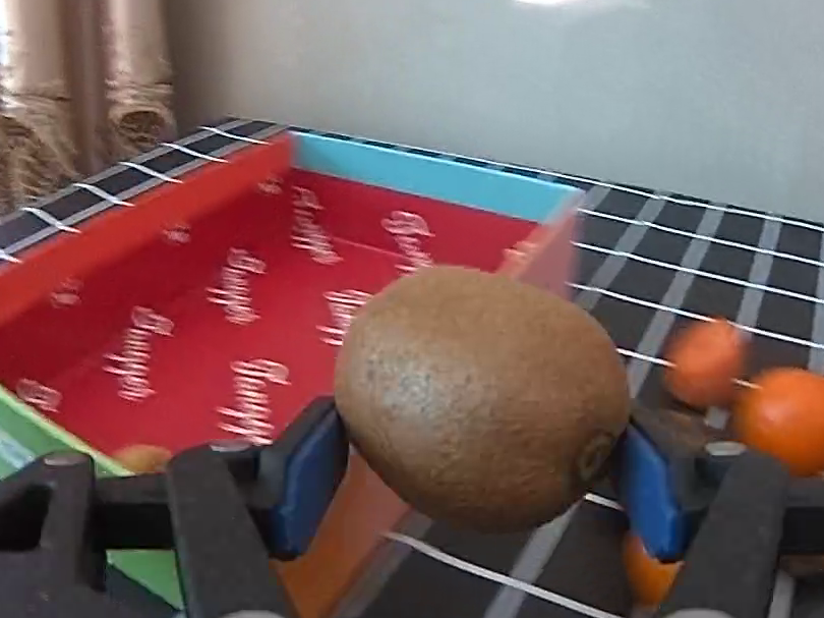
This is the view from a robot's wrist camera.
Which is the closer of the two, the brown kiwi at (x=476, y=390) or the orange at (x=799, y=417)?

That would be the brown kiwi.

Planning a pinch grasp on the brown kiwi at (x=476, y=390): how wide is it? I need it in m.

Close to 0.047 meters.

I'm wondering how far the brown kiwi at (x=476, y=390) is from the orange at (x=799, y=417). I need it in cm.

Roughly 17.2 centimeters in a straight line.

